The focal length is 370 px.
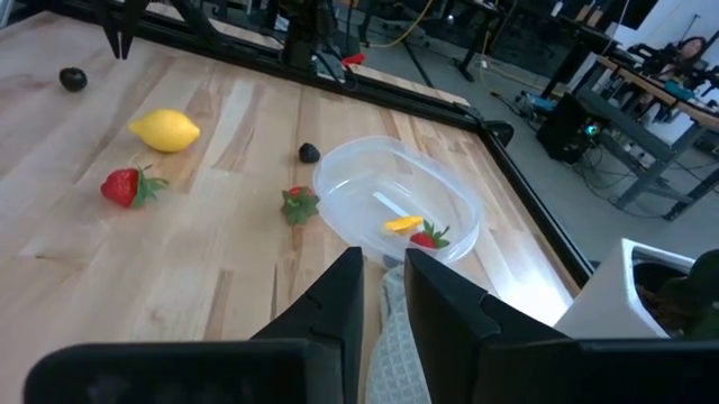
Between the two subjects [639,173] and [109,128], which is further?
[639,173]

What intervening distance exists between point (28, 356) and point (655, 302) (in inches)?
14.76

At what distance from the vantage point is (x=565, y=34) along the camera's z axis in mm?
4228

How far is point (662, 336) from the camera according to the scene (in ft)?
0.608

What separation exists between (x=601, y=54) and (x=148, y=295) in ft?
14.099

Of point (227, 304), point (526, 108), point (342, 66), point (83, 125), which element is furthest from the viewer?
point (526, 108)

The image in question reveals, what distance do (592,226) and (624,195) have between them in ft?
2.338

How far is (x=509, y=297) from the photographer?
0.381 meters

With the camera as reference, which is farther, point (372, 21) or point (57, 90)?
point (372, 21)

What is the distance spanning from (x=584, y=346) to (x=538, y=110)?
4297 mm

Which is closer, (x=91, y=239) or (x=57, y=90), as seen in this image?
(x=91, y=239)

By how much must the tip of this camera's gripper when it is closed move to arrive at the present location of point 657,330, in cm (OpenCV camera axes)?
(14.3, 4.8, 7.8)

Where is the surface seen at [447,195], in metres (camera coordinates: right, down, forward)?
(0.106, -0.006, 0.442)

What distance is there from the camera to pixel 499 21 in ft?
14.003

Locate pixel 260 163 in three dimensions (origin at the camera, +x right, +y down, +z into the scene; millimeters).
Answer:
(-111, -42, 410)

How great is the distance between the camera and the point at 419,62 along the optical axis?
394.5 cm

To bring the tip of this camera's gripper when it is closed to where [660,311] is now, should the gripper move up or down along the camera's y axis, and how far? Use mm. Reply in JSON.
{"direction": "down", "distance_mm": 50}

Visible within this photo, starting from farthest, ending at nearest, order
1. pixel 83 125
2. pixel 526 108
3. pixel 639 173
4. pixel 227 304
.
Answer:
pixel 526 108
pixel 639 173
pixel 83 125
pixel 227 304

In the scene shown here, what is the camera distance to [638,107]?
326.4cm

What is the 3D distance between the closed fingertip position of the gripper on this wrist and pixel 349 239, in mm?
243

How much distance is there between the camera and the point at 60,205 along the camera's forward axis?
28.4 centimetres

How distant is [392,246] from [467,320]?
24.8 centimetres

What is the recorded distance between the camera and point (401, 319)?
250mm

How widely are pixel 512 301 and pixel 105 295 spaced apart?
0.357 meters

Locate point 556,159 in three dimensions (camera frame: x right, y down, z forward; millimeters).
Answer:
(1777, -371, 3293)

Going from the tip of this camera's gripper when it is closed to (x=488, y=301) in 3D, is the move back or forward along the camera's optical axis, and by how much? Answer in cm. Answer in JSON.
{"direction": "back", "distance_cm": 3.6}

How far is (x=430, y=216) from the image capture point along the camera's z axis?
0.437 meters
